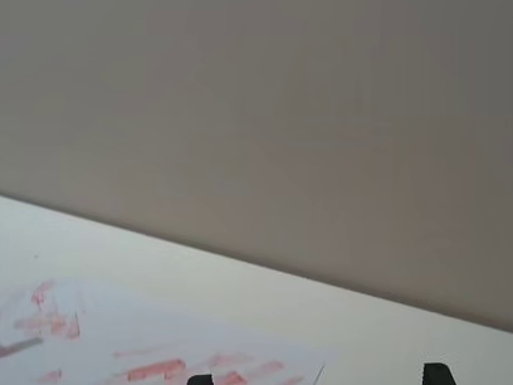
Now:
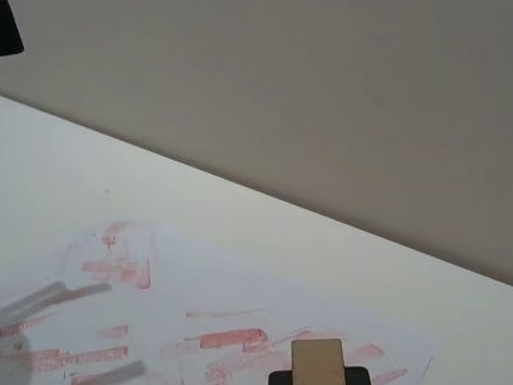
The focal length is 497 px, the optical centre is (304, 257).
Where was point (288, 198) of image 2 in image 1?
[199, 245]
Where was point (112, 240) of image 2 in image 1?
[41, 299]
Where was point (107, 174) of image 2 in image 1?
[31, 239]
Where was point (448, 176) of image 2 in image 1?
[326, 216]
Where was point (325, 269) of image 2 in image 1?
[233, 304]
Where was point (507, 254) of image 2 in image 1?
[381, 274]
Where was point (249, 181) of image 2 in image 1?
[164, 234]
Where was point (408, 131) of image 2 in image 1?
[289, 182]
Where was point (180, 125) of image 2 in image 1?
[96, 189]
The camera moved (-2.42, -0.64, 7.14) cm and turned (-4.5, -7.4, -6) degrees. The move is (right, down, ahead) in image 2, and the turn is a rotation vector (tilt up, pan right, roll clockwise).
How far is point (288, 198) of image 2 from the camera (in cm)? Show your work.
Match in image 1: (199, 245)
Lens distortion: small
Without the rotation = (199, 245) rotated by (4.5, 7.4, 6) degrees = (268, 199)
Parallax in x = 268 − 288 = -20 px
Pixels from centre = 268 − 304 = -36 px
Depth = (focal length × move right − pixels from centre × move ahead) ÷ parallax = (497 × (-2.42) − (-36) × 7.14) ÷ (-20) = (-1202.74 − (-257.04)) ÷ (-20) = -945.7 ÷ (-20) = 47.3 cm
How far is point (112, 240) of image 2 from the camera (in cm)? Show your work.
Match in image 1: (41, 299)
Lens distortion: small
Without the rotation = (41, 299) rotated by (4.5, 7.4, 6) degrees = (118, 236)
Parallax in x = 118 − 112 = 6 px, too small to triangulate
Estimated depth ≈ 39.8 cm
